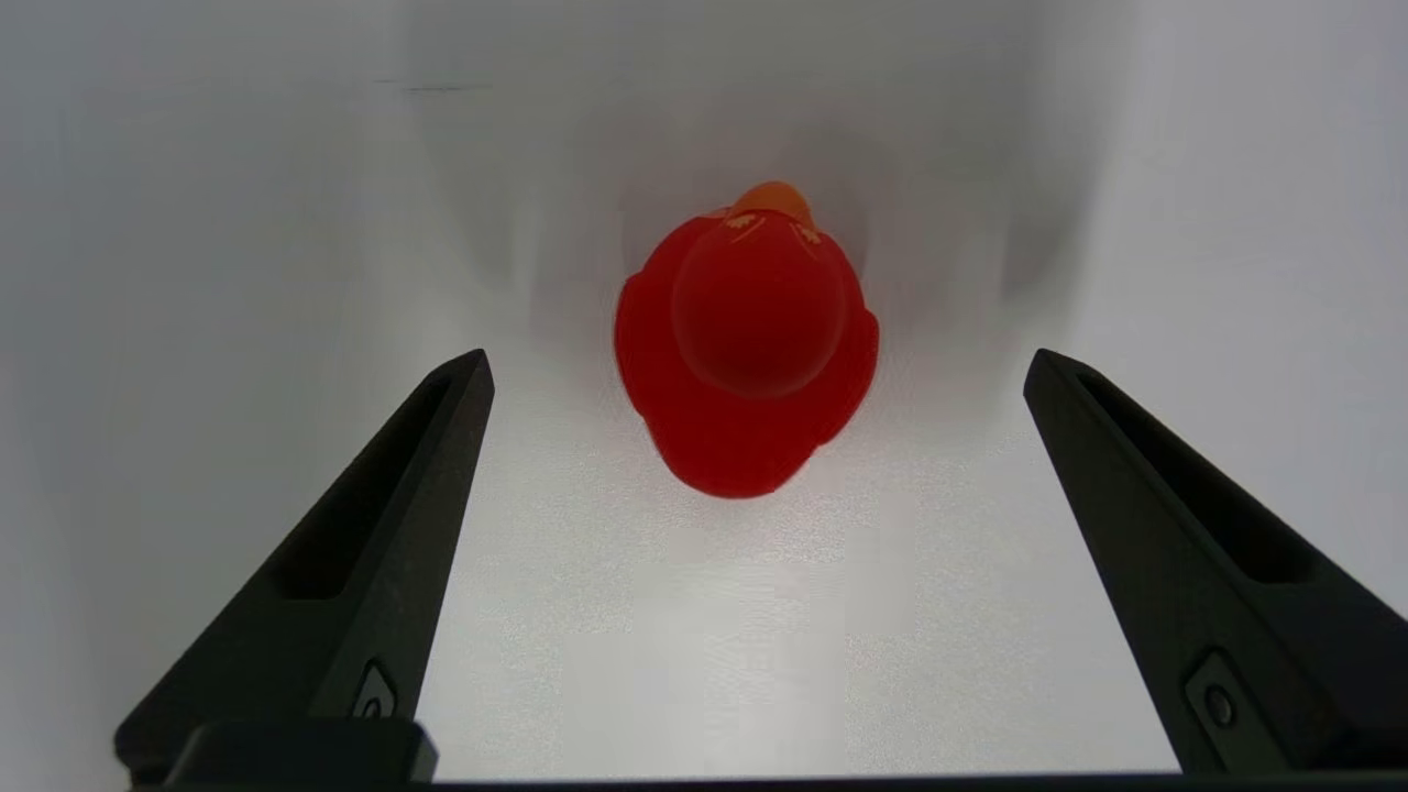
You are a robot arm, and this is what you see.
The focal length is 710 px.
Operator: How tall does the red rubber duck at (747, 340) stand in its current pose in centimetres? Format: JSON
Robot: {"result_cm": 3.6}
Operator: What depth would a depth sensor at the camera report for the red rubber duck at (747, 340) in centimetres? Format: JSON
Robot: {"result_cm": 10.5}
